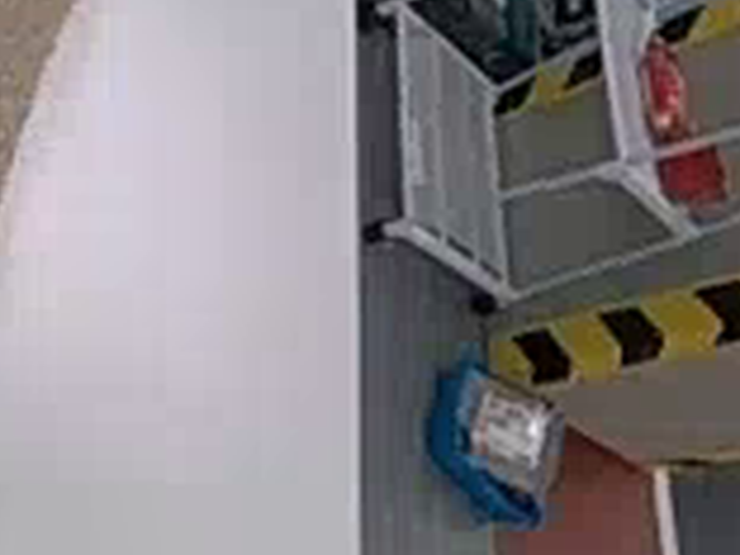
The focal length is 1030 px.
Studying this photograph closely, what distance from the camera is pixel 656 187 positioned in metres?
1.882

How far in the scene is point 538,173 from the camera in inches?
92.07

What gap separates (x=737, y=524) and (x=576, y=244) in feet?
5.323

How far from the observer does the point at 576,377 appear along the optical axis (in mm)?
2182

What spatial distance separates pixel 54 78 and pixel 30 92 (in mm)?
19

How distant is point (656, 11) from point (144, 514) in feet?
7.342

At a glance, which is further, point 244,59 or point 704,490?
point 704,490

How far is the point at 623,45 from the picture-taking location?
198.4cm

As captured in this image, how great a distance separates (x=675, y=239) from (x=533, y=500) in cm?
55.2

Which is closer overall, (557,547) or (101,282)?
(101,282)

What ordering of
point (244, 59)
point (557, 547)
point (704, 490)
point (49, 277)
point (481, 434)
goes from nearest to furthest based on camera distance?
point (49, 277) → point (244, 59) → point (481, 434) → point (557, 547) → point (704, 490)

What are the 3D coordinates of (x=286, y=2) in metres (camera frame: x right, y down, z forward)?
(-0.034, -0.109, 0.409)

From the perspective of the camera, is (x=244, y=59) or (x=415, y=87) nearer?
(x=244, y=59)

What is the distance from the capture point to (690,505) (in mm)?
3097

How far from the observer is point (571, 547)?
2.425 meters

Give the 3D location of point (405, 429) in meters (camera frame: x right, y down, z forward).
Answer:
(0.059, 0.284, 1.962)

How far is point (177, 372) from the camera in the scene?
0.995 ft

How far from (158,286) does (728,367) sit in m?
2.001

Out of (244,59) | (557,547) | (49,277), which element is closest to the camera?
(49,277)

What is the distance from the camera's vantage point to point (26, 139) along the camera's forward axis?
280 mm

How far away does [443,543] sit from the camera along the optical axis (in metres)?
1.975

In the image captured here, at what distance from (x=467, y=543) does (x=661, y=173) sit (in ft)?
2.557

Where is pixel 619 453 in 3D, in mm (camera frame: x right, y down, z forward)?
(607, 439, 2696)
